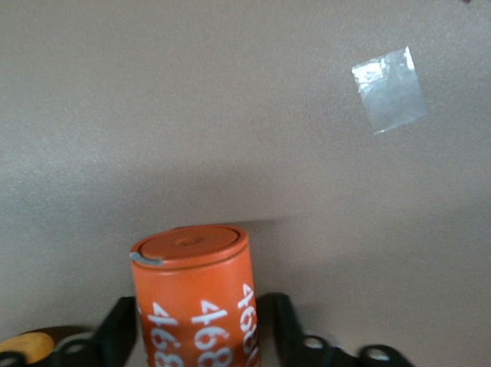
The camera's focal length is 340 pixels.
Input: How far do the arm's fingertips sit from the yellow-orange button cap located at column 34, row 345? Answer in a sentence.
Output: The gap between the jaw tips and the yellow-orange button cap located at column 34, row 345 is about 0.079 m.
